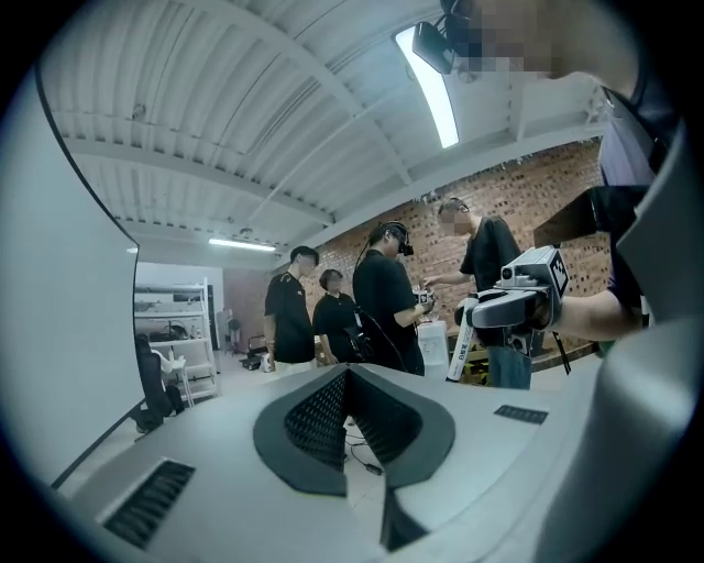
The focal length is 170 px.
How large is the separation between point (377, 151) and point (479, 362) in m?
2.546

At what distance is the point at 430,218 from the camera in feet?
6.891

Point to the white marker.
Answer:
[461,349]

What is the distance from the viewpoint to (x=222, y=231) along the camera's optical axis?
266.4 cm

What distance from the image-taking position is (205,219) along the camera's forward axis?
85.75 inches

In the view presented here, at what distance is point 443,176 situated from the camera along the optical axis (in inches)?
75.28

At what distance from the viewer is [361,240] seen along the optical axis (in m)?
2.791

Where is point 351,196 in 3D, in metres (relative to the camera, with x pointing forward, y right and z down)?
(2.639, 0.037, -1.362)

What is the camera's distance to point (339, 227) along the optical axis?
9.960ft

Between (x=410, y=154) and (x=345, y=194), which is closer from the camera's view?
(x=410, y=154)

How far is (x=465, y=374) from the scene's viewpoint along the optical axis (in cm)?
120.1

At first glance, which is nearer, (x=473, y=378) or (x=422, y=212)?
(x=473, y=378)

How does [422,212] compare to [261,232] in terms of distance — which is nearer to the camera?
[422,212]

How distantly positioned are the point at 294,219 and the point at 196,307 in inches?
96.58

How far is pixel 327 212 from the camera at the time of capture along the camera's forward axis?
2.975 m

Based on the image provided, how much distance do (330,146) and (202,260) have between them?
126.51 inches

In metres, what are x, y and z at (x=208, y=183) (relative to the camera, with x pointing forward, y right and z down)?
(1.419, -1.634, -1.088)

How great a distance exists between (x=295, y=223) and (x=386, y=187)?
182.3 centimetres
